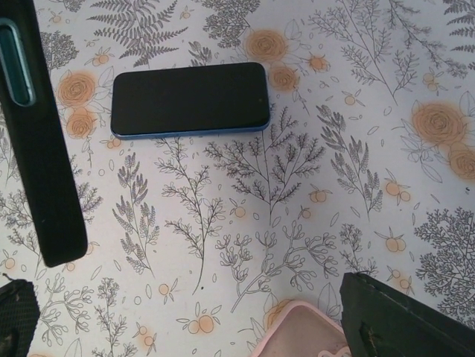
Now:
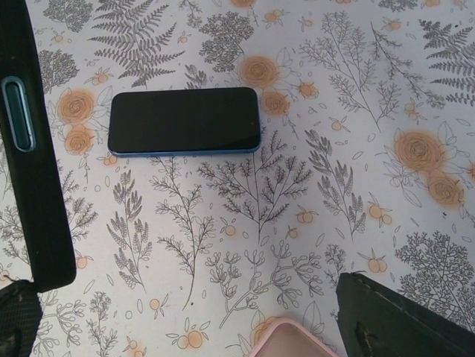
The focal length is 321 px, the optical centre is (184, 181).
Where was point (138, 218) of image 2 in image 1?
[144, 202]
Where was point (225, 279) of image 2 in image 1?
[236, 262]
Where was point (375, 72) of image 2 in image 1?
[391, 42]
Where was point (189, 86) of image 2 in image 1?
[193, 63]
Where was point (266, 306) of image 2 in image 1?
[279, 289]
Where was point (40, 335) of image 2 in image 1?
[48, 322]
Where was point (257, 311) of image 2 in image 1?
[270, 294]
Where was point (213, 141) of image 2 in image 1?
[220, 120]
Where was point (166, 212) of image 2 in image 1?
[173, 195]
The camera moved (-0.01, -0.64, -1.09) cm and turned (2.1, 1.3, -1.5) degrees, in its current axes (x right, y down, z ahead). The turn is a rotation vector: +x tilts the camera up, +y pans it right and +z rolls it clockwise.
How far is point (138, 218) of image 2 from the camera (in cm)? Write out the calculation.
Same point in image 1: (144, 202)
Lens distortion: small
Corrected for the turn = (144, 202) rotated by (-2.1, -1.3, 1.5) degrees = (136, 213)
Parallax in y = 213 − 218 = -5 px, too small to triangulate
Estimated depth ≈ 29.1 cm
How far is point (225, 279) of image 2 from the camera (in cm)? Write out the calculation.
Same point in image 1: (236, 262)
Lens distortion: small
Corrected for the turn = (236, 262) rotated by (-2.1, -1.3, 1.5) degrees = (227, 276)
Parallax in y = 276 − 279 = -3 px, too small to triangulate
Estimated depth ≈ 26.9 cm
